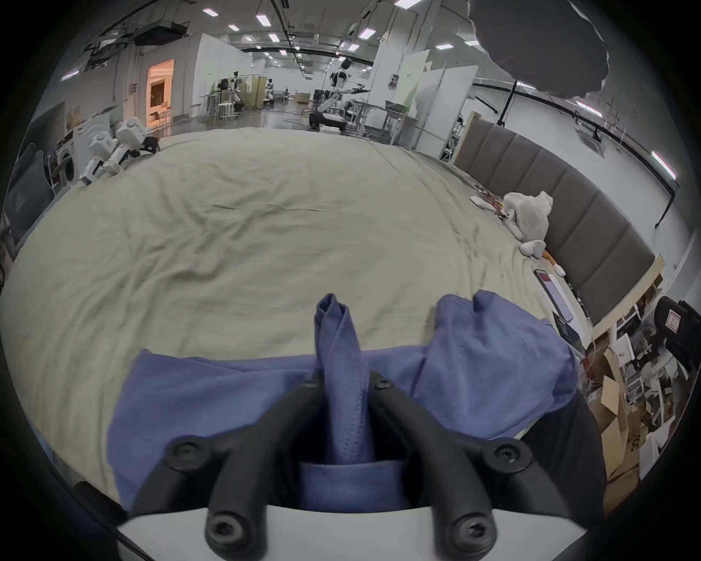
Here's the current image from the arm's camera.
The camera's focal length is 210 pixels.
In this image, the depth of pixel column 215, row 368 is roughly 11.2 centimetres.
In this image, the depth of pixel column 395, row 209 is roughly 37.4 centimetres.
In this image, the depth of pixel column 309, row 337 is roughly 16.8 centimetres.
In this image, the depth of pixel column 407, row 125 is roughly 317.9 centimetres.
In this image, the depth of pixel column 298, row 145 is roughly 56.1 centimetres.
In this image, the depth of pixel column 297, row 229 is roughly 26.0 centimetres.
